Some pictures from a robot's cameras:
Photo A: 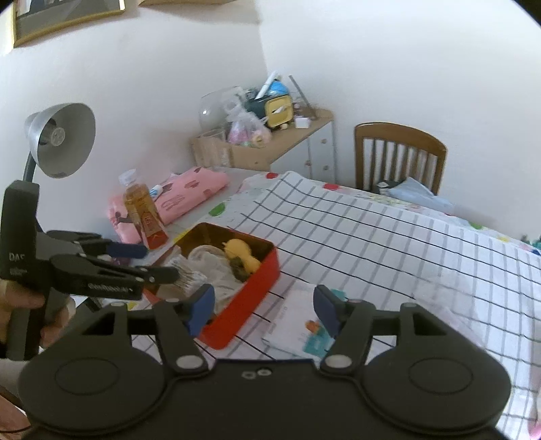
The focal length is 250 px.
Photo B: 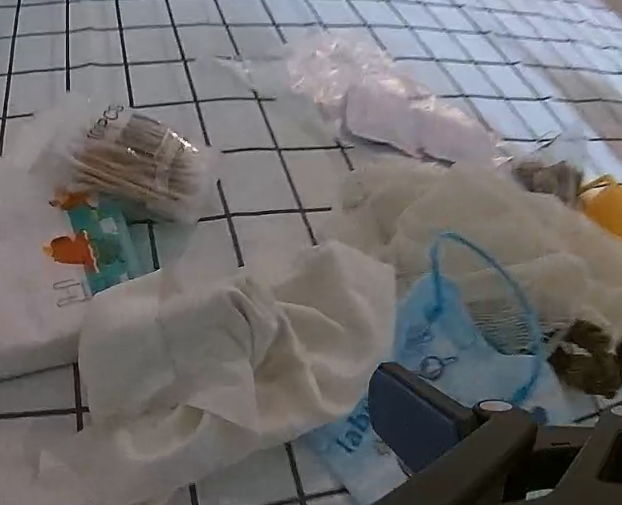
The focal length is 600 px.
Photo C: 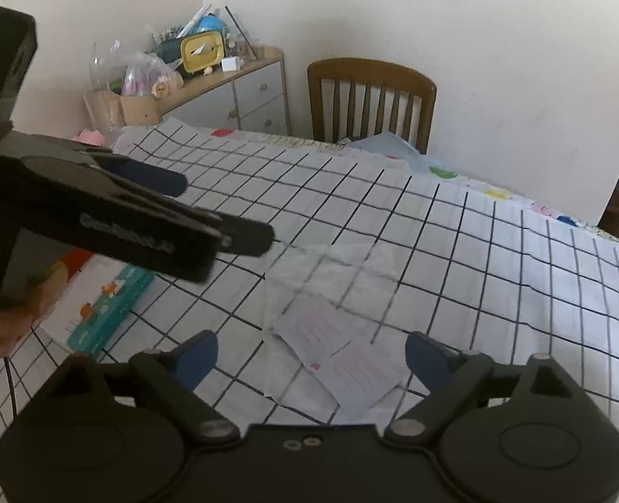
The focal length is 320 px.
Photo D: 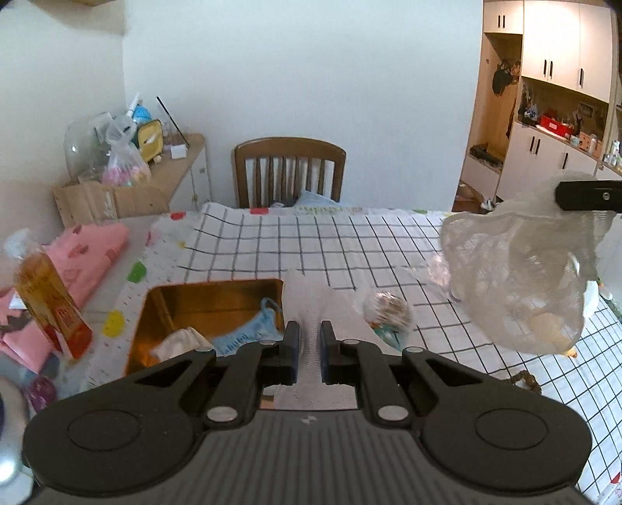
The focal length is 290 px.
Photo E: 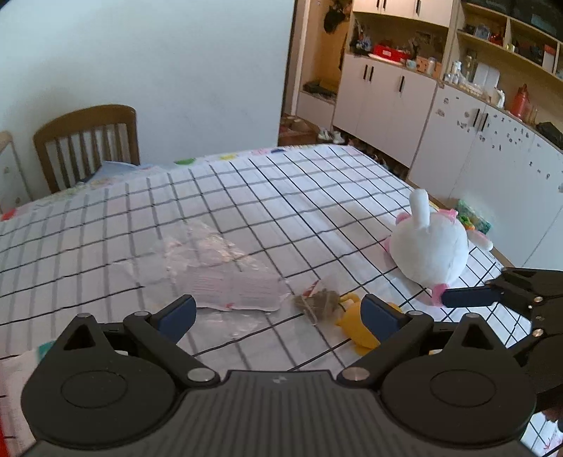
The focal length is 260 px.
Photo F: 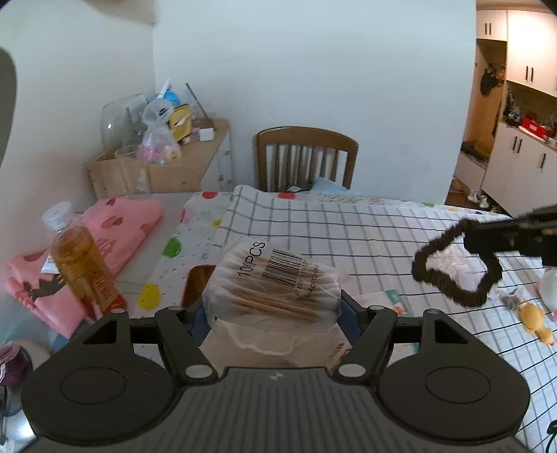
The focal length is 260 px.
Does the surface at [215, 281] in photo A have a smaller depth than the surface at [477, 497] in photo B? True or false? false
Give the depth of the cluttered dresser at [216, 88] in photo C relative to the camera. 79.9 centimeters
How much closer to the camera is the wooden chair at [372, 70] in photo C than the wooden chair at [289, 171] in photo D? 33.0 centimeters
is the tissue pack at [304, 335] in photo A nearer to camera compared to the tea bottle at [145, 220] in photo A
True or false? true
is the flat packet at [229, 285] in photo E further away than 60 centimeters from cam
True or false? false
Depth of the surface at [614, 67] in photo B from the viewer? 52.3 centimeters
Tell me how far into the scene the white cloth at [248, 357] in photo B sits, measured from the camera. 21.1 centimeters
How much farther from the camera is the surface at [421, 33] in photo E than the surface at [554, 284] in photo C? 132.4 centimeters
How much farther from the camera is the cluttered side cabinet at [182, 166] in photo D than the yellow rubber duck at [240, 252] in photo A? 41.8 centimeters
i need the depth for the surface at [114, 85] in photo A 59.6 centimeters
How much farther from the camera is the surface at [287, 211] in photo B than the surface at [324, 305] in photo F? 17.2 centimeters
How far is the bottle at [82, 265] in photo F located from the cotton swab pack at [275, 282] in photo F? 26.3 centimeters
